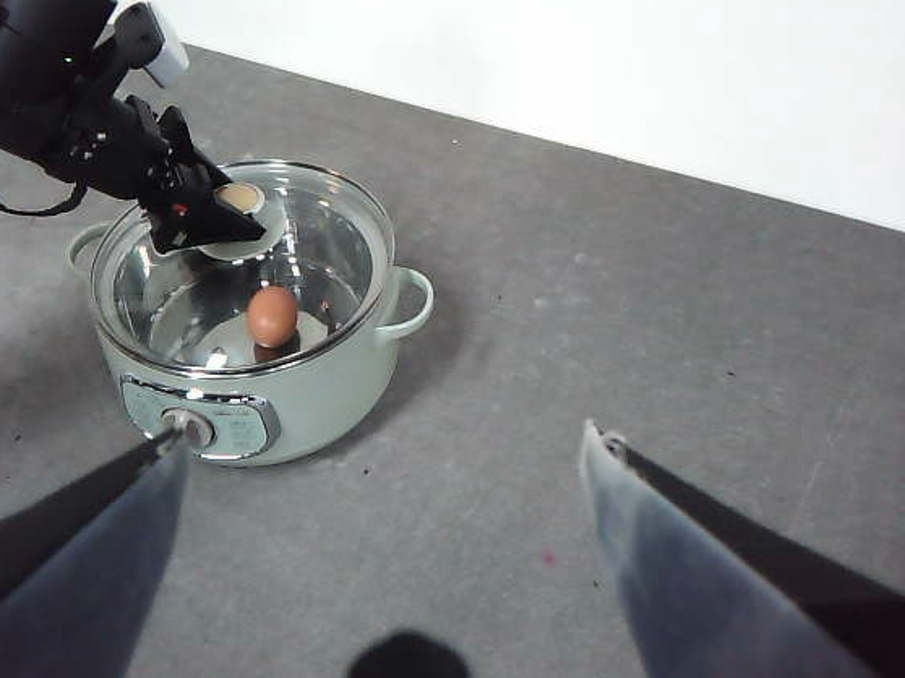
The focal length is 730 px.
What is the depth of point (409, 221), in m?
0.801
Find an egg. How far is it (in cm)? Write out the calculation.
Position in the image: (273, 312)
Edges: (272, 286), (272, 347)
Apparent span = 347 − 286 = 61 px
Actual span ≈ 5.1 cm
Depth = focal length × actual span / apparent span = 730 × 5.1 / 61 = 61.0 cm
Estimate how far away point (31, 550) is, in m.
0.084
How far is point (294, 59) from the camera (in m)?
1.008
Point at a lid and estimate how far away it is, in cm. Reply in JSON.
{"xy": [171, 308], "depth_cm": 64.1}
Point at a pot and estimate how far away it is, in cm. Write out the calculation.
Position in the image: (250, 404)
Edges: (113, 379), (393, 252)
Apparent span = √((393 − 113)² + (379 − 252)²) = 307 px
Actual span ≈ 23.0 cm
Depth = focal length × actual span / apparent span = 730 × 23.0 / 307 = 54.7 cm
